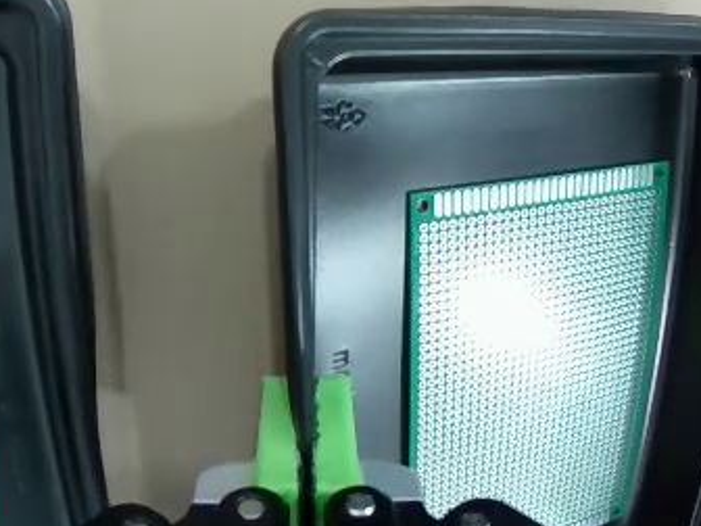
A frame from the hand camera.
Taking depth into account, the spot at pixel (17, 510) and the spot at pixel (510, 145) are 14.2 centimetres apart.
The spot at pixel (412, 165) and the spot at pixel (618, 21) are 5.1 centimetres apart.
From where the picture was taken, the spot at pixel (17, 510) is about 16.1 centimetres away.
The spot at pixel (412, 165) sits 15.3 centimetres from the camera.
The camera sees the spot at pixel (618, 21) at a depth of 13.4 centimetres.
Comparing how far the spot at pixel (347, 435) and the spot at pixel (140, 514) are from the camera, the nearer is the spot at pixel (140, 514).
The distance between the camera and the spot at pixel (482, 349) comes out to 17.2 centimetres.
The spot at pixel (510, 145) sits 15.9 centimetres from the camera.
